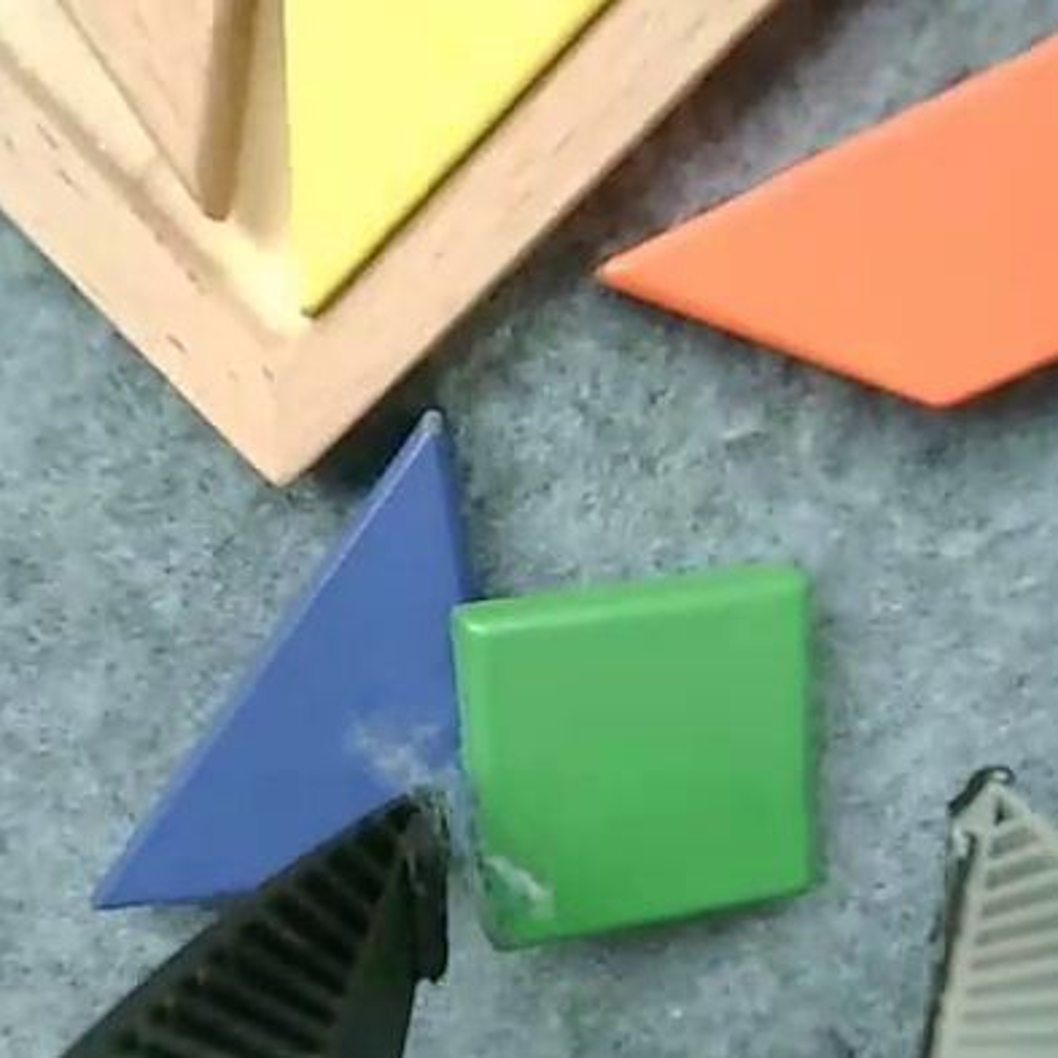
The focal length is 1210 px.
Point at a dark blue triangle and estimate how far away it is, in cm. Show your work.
Pixel: (327, 709)
Opposite edges: (261, 656), (432, 774)
Apparent span = √((432 − 261)² + (774 − 656)²) = 208 px
Actual span ≈ 2.2 cm
Distance from the camera = focal length × actual span ÷ apparent span = 1210 × 2.2 ÷ 208 = 12.8 cm
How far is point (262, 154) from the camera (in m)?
0.116
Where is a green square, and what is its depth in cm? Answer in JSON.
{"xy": [636, 749], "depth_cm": 12.1}
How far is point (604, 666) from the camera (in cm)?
11.8
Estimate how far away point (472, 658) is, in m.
0.117
